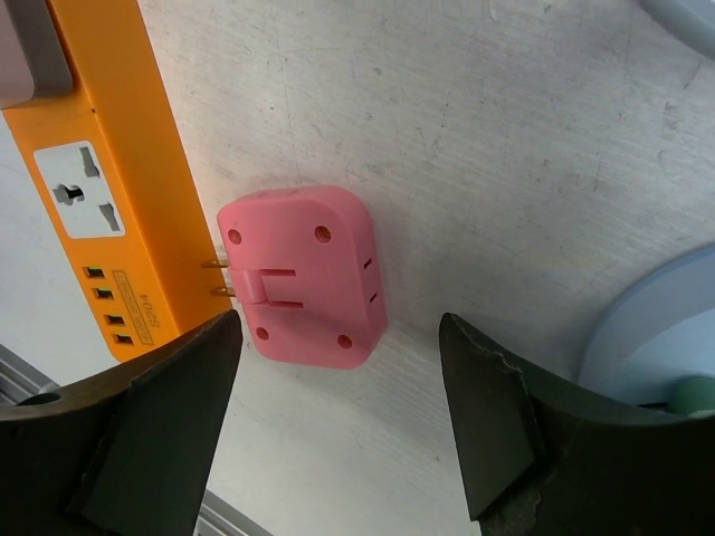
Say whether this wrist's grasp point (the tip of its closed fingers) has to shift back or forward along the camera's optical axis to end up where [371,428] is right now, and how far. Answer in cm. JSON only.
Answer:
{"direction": "forward", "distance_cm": 4.0}

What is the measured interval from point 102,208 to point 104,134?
28 millimetres

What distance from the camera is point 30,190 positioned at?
0.724 feet

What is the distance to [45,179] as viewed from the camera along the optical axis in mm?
161

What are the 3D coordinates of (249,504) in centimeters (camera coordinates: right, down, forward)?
(-6.5, 13.8, 26.0)

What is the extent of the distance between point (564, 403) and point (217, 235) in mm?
146

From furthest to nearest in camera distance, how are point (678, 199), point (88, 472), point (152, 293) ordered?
point (152, 293)
point (678, 199)
point (88, 472)

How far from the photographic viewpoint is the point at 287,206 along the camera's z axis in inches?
5.54

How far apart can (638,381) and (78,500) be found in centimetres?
11.6

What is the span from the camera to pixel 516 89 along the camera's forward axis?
0.115 metres

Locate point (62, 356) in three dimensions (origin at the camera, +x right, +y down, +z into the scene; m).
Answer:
(-0.192, 0.053, 0.281)

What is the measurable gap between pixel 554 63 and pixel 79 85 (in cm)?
13.9

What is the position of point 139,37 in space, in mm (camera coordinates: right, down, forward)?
(-76, -83, 151)

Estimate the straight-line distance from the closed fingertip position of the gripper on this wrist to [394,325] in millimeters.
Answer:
24

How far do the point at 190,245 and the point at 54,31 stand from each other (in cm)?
7.8

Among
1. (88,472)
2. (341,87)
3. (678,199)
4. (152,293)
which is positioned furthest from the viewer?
(152,293)

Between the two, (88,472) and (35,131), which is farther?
(35,131)

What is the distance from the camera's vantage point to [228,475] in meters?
0.256

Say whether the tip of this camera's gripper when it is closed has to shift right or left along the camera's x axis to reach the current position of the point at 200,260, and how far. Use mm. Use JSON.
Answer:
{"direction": "left", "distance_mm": 57}

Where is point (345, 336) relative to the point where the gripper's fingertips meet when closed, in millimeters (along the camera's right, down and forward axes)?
(2, 5, 7)

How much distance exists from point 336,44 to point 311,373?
129 mm

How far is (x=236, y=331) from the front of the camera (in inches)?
5.70

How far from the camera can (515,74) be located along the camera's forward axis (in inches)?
4.46

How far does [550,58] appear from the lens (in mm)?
109

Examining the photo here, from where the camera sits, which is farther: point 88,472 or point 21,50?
point 21,50

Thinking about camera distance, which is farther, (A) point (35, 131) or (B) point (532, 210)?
(A) point (35, 131)

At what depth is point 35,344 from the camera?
0.950 feet
